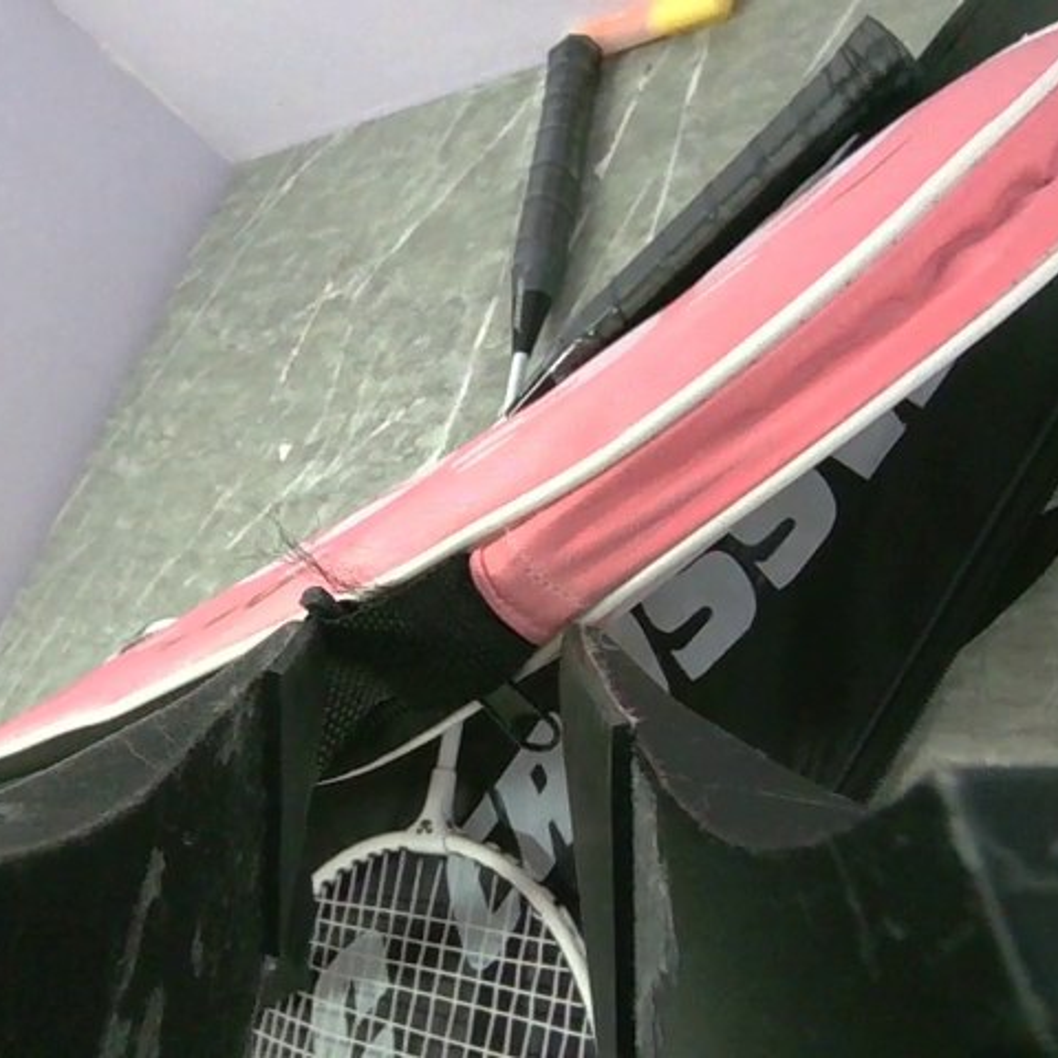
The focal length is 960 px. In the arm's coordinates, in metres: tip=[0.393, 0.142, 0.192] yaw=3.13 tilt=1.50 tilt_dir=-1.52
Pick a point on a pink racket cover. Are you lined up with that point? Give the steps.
Pink racket cover: at (602, 483)
Where the gripper would land if lowered straight down: (443, 644)
Offset right in the image ~ 0.032 m
Offset up in the image ~ 0.016 m
Image right, in the arm's axes = (cos(yaw), sin(yaw)) = (cos(3.13), sin(3.13)) = (-1.000, 0.012)
Image up, in the arm's axes = (-sin(yaw), cos(yaw)) = (-0.012, -1.000)
Move = offset right * image right + offset up * image up = 0.032 * (-1.000, 0.012) + 0.016 * (-0.012, -1.000) = (-0.032, -0.016) m
Goal = tip + move = (0.393, 0.142) + (-0.032, -0.016) = (0.361, 0.126) m
Distance to move = sqrt((-0.032)**2 + (-0.016)**2) = 0.036 m
Lined up (within 0.02 m)? 0.036 >= 0.02, so no
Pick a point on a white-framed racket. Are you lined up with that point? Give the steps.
White-framed racket: at (446, 957)
Where the gripper would land if lowered straight down: (443, 644)
Offset right in the image ~ -0.163 m
Offset up in the image ~ -0.002 m
Image right, in the arm's axes = (cos(yaw), sin(yaw)) = (cos(3.13), sin(3.13)) = (-1.000, 0.012)
Image up, in the arm's axes = (-sin(yaw), cos(yaw)) = (-0.012, -1.000)
Move = offset right * image right + offset up * image up = -0.163 * (-1.000, 0.012) + (-0.002) * (-0.012, -1.000) = (0.163, 0.000) m
Goal = tip + move = (0.393, 0.142) + (0.163, 0.000) = (0.556, 0.142) m
Distance to move = sqrt(0.163**2 + 0.000**2) = 0.163 m
Lined up (within 0.02 m)? 0.163 >= 0.02, so no
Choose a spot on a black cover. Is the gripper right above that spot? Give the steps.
Black cover: at (803, 633)
Where the gripper would land if lowered straight down: (443, 644)
Offset right in the image ~ -0.009 m (measured in the arm's xy plane; from this camera angle, the point appears right of the landing spot)
Offset up in the image ~ 0.076 m
Image right, in the arm's axes = (cos(yaw), sin(yaw)) = (cos(3.13), sin(3.13)) = (-1.000, 0.012)
Image up, in the arm's axes = (-sin(yaw), cos(yaw)) = (-0.012, -1.000)
Move = offset right * image right + offset up * image up = -0.009 * (-1.000, 0.012) + 0.076 * (-0.012, -1.000) = (0.008, -0.076) m
Goal = tip + move = (0.393, 0.142) + (0.008, -0.076) = (0.401, 0.066) m
Distance to move = sqrt(0.008**2 + (-0.076)**2) = 0.076 m
Lined up (within 0.02 m)? 0.076 >= 0.02, so no
